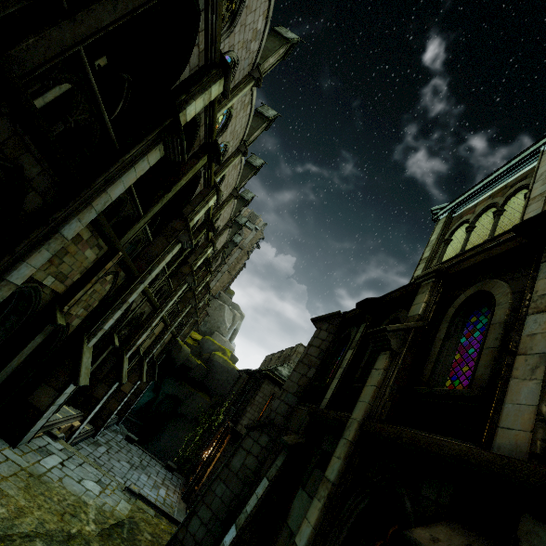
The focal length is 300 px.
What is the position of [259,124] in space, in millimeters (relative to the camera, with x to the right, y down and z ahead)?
(-1116, -11696, 23586)

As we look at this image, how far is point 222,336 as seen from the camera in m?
42.7

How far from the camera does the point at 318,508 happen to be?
456 centimetres

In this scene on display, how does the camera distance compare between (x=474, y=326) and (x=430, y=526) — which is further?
(x=474, y=326)

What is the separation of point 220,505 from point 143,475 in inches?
585

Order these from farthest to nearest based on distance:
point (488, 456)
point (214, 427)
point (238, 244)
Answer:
point (238, 244) > point (214, 427) > point (488, 456)

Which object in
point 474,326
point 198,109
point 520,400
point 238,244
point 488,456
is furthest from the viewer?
point 238,244

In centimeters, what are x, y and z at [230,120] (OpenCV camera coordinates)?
(-270, -961, 1876)

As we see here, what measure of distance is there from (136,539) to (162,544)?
87 centimetres

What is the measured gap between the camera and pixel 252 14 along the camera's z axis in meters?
14.1

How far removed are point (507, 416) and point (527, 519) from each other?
96cm

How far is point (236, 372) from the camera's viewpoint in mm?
33349

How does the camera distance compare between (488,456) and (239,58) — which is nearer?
(488,456)

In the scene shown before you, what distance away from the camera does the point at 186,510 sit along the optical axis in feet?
60.5

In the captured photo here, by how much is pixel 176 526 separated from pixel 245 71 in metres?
22.0

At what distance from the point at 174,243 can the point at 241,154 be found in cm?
1293

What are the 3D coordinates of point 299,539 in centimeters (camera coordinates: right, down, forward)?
(39, 405, 449)

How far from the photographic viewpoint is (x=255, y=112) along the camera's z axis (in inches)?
942

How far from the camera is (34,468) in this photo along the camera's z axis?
29.9 ft

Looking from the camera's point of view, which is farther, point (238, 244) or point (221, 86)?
point (238, 244)

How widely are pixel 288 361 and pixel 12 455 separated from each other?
18.0 meters

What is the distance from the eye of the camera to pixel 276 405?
953cm

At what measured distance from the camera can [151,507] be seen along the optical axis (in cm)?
1151
